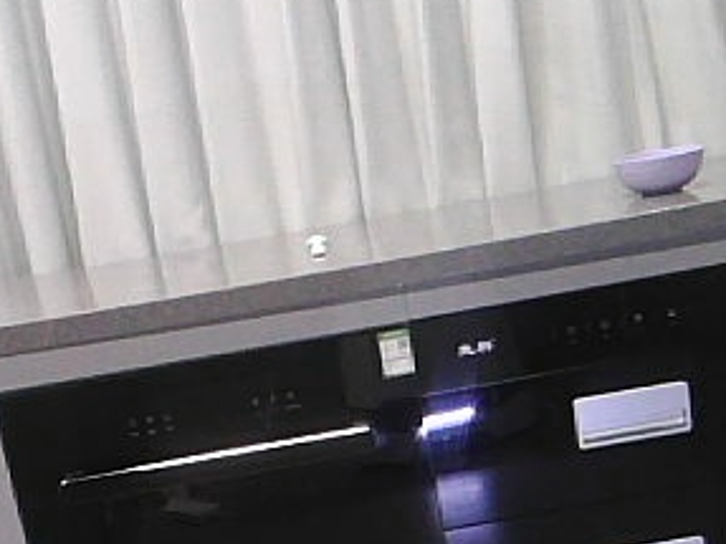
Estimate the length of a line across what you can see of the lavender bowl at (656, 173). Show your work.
Physical size: about 10.9 cm
Edge pixels: (621, 178), (699, 167)
Apparent size = sqrt((699 - 621)^2 + (178 - 167)^2) = 79 px
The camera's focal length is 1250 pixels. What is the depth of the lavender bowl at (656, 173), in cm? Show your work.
Depth = focal length * physical size / apparent size = 1250 * 10.9 / 79 = 172.5 cm
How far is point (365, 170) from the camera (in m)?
2.246
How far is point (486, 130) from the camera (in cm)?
224.6
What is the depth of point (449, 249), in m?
1.676
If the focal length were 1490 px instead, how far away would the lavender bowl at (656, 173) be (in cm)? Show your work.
Depth = focal length * physical size / apparent size = 1490 * 10.9 / 79 = 205.6 cm
